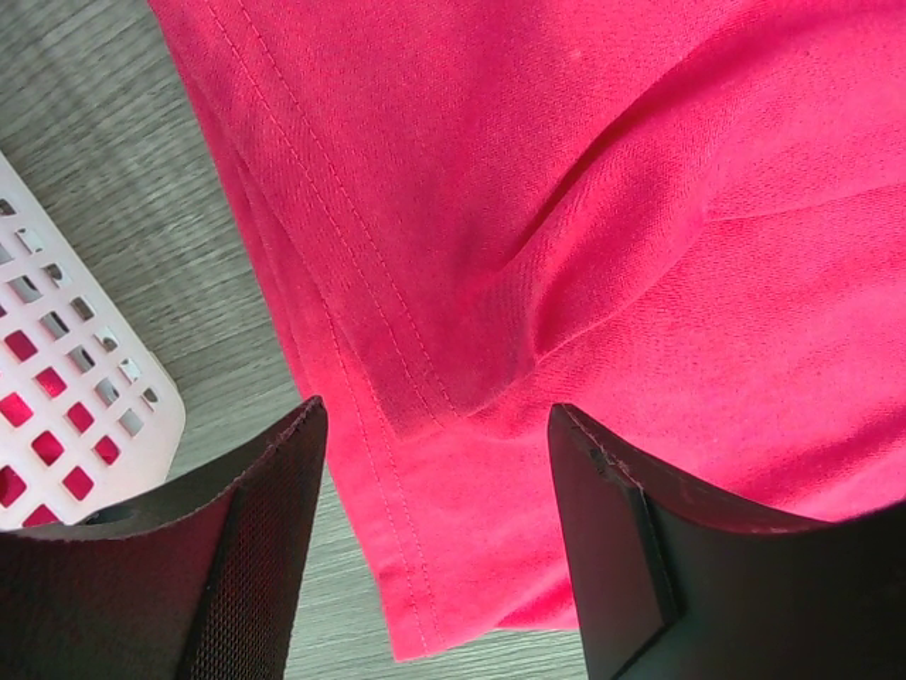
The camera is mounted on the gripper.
> How much space is there between your fingertips and the red cloth @ (624, 211)? Answer in a sentence.
That's about 6.8 centimetres.
